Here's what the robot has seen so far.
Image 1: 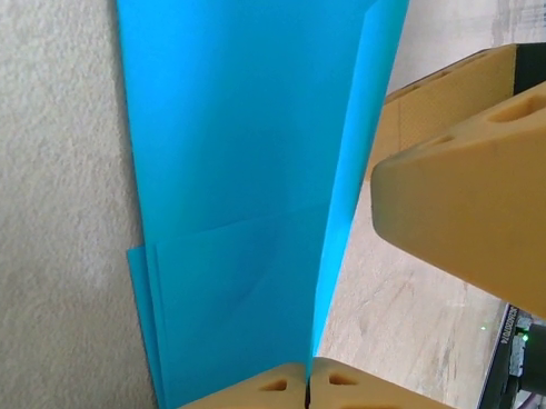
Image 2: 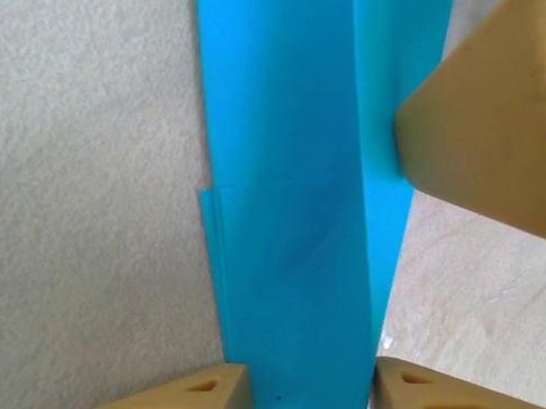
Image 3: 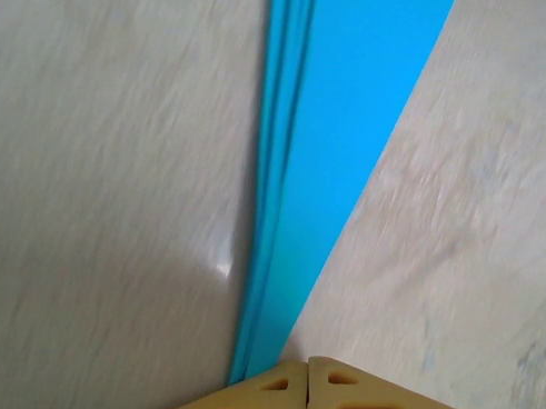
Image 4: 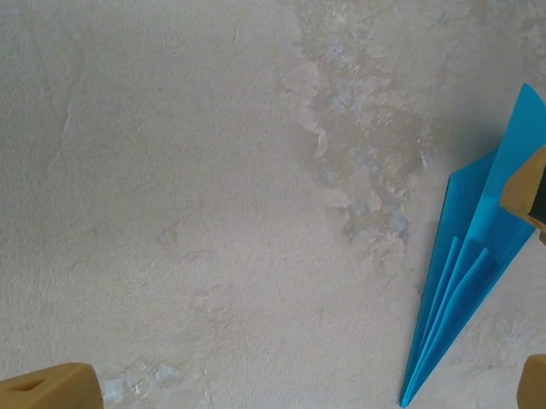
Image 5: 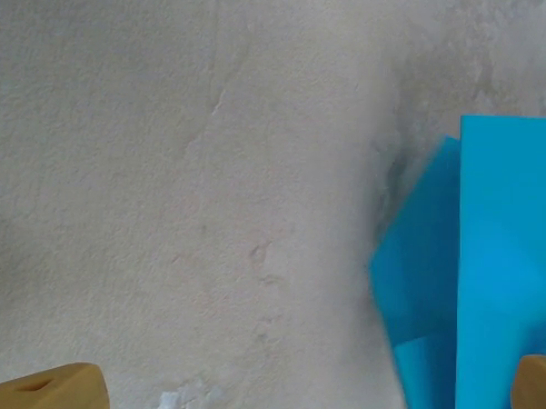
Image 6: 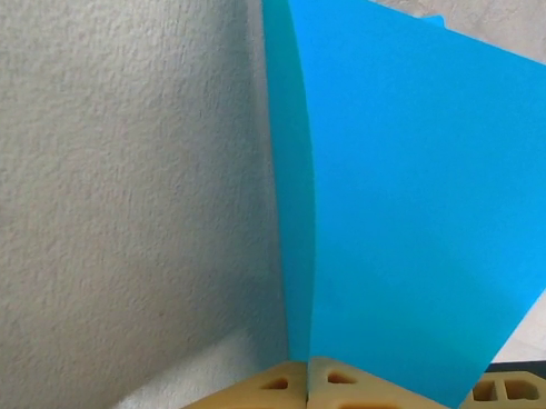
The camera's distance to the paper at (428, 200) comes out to 0.10 m.
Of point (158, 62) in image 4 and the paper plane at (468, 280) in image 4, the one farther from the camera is the paper plane at (468, 280) in image 4.
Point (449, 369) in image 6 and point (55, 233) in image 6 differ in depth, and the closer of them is point (55, 233) in image 6.
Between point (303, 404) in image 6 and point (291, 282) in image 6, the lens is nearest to point (303, 404) in image 6.
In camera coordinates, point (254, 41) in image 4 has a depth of 0.21 m.
